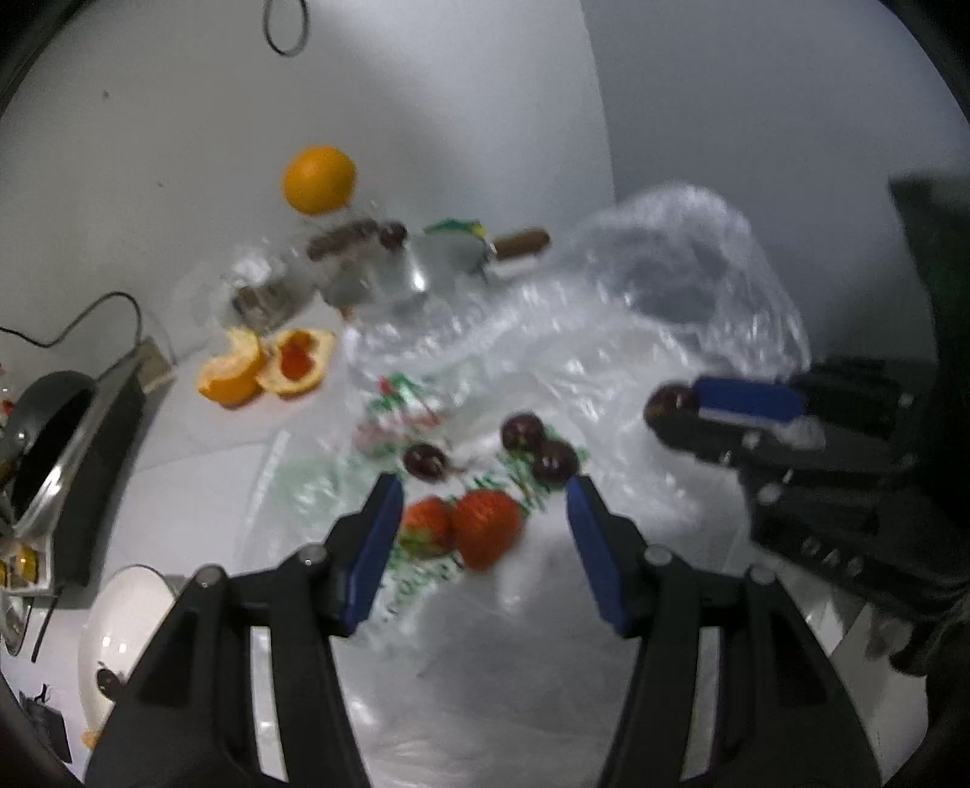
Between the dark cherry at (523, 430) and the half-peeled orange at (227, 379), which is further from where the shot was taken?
It's the half-peeled orange.
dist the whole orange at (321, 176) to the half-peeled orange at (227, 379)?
Best guess: 9.8 inches.
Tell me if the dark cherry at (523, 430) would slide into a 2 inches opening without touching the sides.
yes
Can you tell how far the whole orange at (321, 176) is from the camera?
It's about 13.7 inches away.
